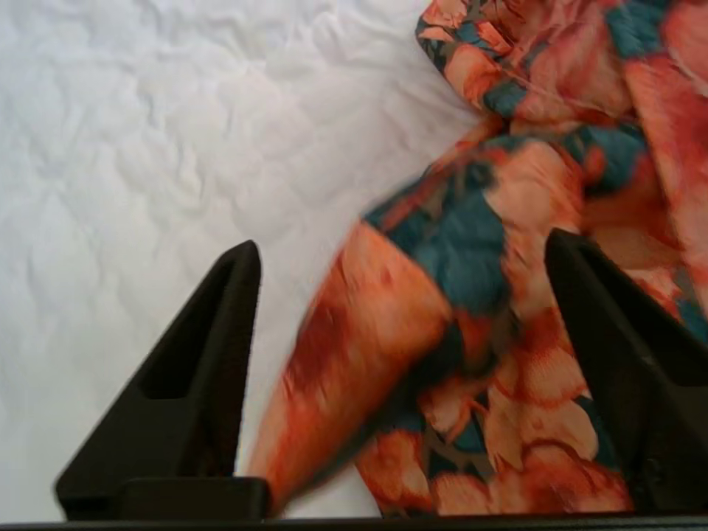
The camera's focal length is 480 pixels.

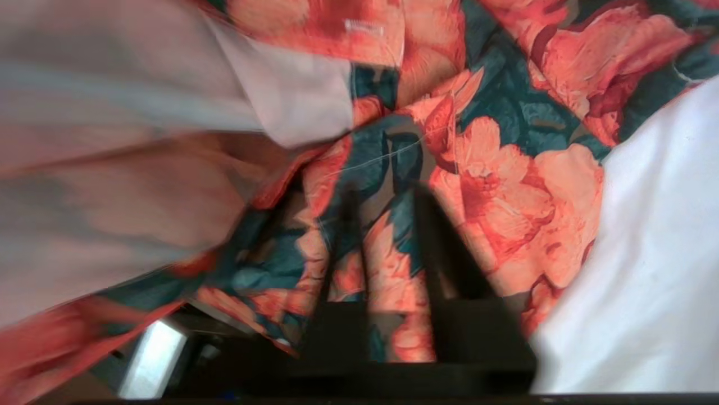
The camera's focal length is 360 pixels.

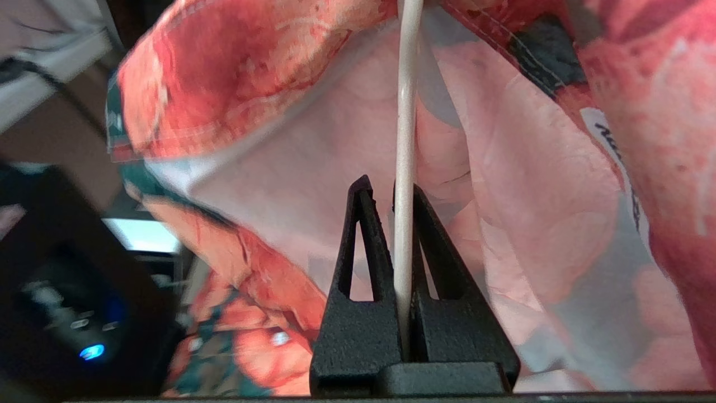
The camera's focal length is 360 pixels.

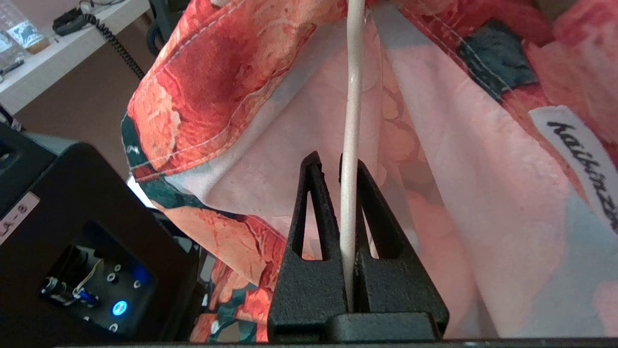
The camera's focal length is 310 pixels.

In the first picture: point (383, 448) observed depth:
390 mm
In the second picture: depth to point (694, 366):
233 mm
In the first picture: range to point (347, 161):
438 mm
